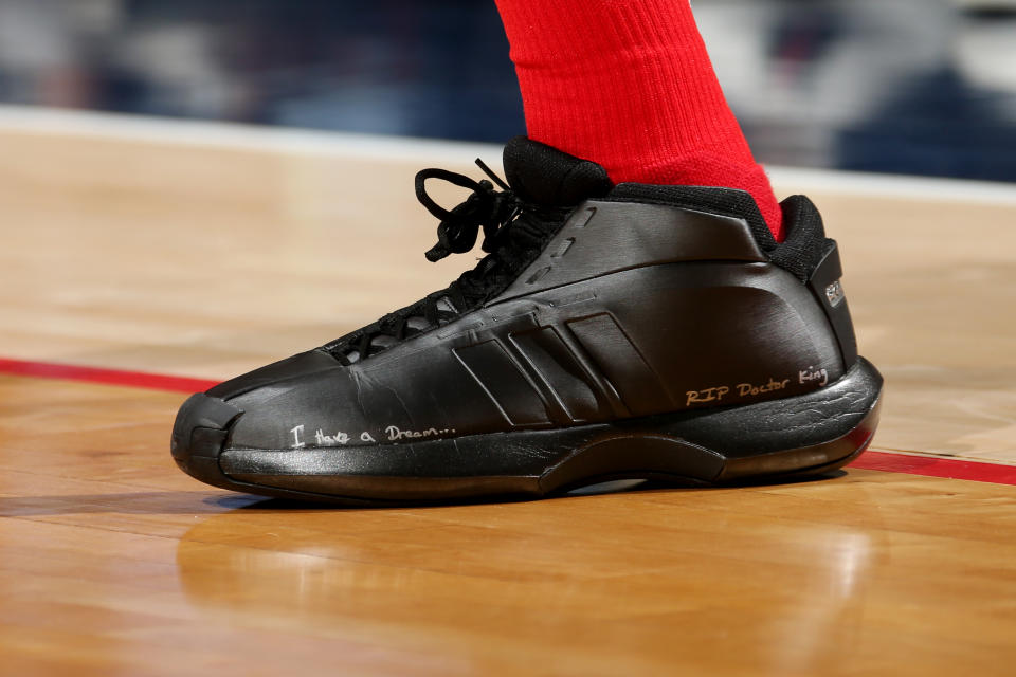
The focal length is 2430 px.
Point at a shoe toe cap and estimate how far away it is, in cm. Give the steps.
Pixel: (257, 412)
Edge pixels: (173, 452), (342, 371)
Apparent size = √((342 - 173)² + (452 - 371)²) = 187 px
Actual size ≈ 8.5 cm
Depth = focal length × actual size / apparent size = 2430 × 8.5 / 187 = 110.5 cm
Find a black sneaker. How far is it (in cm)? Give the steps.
Pixel: (564, 354)
Edge pixels: (173, 434), (845, 302)
Apparent size = √((845 - 173)² + (434 - 302)²) = 685 px
Actual size ≈ 31.7 cm
Depth = focal length × actual size / apparent size = 2430 × 31.7 / 685 = 112.5 cm
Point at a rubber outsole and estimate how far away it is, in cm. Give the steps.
Pixel: (547, 453)
Edge pixels: (182, 469), (875, 426)
Apparent size = √((875 - 182)² + (469 - 426)²) = 694 px
Actual size ≈ 32.1 cm
Depth = focal length × actual size / apparent size = 2430 × 32.1 / 694 = 112.4 cm
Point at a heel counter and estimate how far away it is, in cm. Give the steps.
Pixel: (834, 302)
Edge pixels: (827, 240), (850, 367)
Apparent size = √((850 - 827)² + (367 - 240)²) = 129 px
Actual size ≈ 6.2 cm
Depth = focal length × actual size / apparent size = 2430 × 6.2 / 129 = 116.8 cm
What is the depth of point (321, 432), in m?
1.103
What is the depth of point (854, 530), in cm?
106.2
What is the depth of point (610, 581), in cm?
98.0
